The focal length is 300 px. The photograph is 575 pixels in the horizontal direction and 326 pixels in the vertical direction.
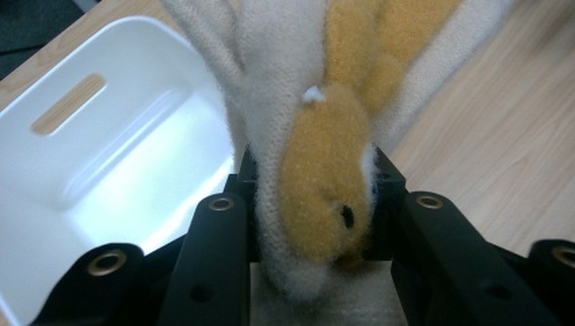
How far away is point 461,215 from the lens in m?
0.070

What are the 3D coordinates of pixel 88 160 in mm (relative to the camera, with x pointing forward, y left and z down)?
(299, 203, -2)

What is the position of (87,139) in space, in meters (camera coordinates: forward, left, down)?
(0.291, 0.200, -0.024)

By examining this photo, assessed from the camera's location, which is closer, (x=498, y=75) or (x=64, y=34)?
(x=498, y=75)

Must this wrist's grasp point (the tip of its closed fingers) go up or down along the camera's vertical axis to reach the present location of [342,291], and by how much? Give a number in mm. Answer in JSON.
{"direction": "down", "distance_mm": 41}

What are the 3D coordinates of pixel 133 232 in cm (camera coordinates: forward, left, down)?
(28.0, 14.7, 6.6)

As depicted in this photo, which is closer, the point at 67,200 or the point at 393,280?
the point at 393,280

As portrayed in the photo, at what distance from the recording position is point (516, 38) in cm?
31.2

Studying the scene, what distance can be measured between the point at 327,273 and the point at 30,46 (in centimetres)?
147.2

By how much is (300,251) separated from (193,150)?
0.245 m

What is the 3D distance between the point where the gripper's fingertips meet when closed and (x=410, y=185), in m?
0.202

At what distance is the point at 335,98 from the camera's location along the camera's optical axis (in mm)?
85

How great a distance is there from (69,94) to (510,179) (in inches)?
16.24

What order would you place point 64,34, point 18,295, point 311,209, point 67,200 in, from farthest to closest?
point 64,34
point 67,200
point 18,295
point 311,209

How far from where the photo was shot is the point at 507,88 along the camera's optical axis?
0.296 meters

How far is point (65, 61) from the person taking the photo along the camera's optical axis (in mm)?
234

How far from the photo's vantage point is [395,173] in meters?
0.084

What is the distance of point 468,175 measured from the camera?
0.274 metres

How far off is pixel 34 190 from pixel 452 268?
338 millimetres

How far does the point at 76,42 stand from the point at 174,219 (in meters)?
0.257

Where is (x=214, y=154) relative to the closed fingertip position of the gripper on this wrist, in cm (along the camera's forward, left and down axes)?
(19.0, 7.8, -0.5)

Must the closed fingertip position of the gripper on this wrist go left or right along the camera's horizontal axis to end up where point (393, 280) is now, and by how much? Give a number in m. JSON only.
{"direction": "right", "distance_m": 0.024}

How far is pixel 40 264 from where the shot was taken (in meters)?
0.230

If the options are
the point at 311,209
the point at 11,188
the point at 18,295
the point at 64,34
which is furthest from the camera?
the point at 64,34

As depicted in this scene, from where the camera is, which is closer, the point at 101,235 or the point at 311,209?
the point at 311,209

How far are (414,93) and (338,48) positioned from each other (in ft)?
0.119

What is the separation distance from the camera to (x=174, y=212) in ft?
0.929
